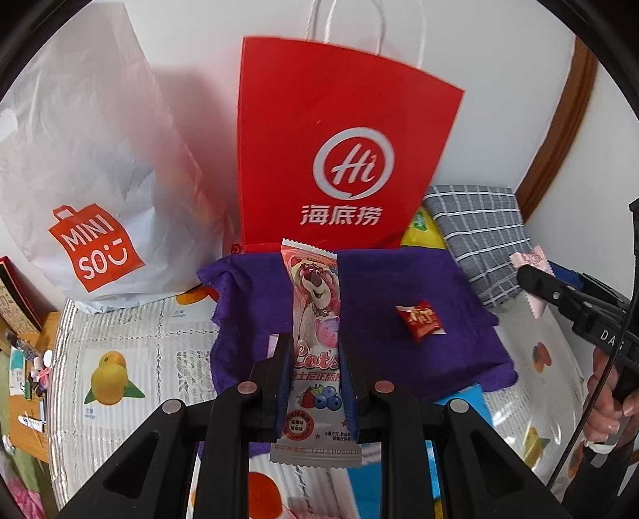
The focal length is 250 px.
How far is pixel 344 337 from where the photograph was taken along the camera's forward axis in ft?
0.346

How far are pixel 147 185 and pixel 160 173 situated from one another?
0.048 feet

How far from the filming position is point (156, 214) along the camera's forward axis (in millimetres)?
174

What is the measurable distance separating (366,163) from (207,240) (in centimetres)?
18.6

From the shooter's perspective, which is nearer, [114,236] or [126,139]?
[126,139]

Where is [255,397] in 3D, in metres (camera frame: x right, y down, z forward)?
(-0.020, 0.042, 0.067)

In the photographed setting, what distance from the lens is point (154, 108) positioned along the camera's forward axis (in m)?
0.144

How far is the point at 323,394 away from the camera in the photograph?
3.48 inches

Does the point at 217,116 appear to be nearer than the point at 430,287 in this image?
Yes

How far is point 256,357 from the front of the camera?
0.232 meters

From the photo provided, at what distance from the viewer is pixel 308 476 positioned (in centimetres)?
15.8

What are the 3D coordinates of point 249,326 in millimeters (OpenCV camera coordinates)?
(-74, 71, 251)

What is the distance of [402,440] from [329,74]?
0.750 ft

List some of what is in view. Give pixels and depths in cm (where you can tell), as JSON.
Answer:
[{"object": "purple cloth", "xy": [399, 360], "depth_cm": 25.4}, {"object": "white Miniso plastic bag", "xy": [87, 178]}, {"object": "fruit-print tablecloth", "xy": [116, 360], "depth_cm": 19.0}, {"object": "long pink bear-print snack packet", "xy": [316, 319], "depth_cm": 11.1}, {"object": "red paper bag", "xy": [338, 157], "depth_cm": 22.5}, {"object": "small red candy packet", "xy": [422, 319], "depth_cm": 27.3}]

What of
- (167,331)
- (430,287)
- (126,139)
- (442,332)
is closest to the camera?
(126,139)

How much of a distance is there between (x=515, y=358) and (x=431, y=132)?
0.344 m

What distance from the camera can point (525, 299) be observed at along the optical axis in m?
0.379

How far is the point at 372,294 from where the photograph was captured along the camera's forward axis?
31.6 centimetres
